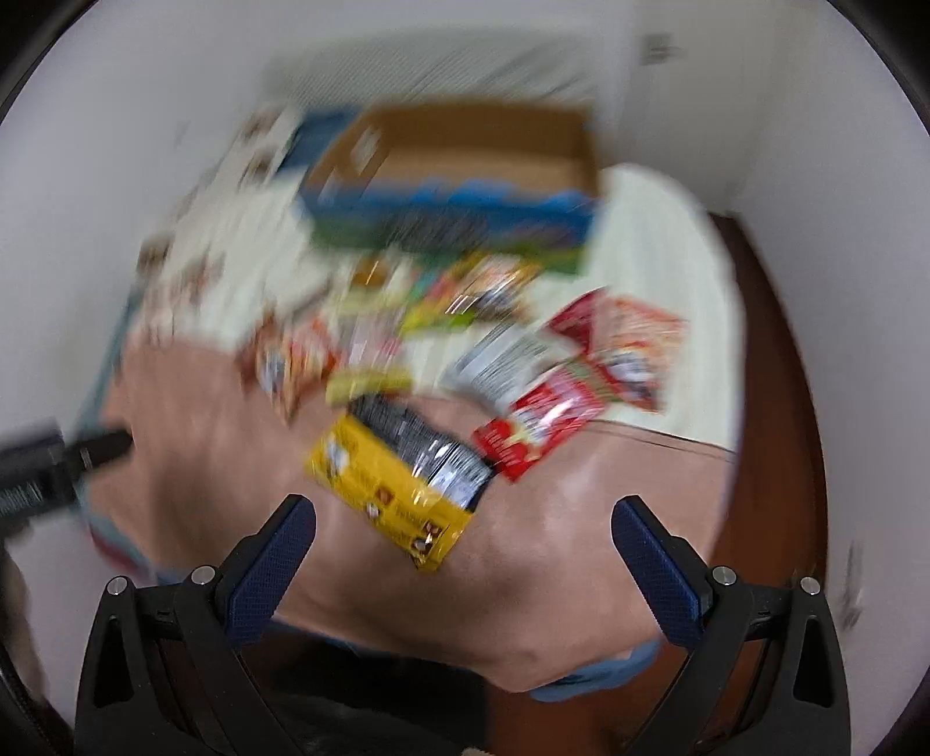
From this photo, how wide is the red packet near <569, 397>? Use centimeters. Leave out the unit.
5.5
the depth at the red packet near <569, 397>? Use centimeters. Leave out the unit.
32.1
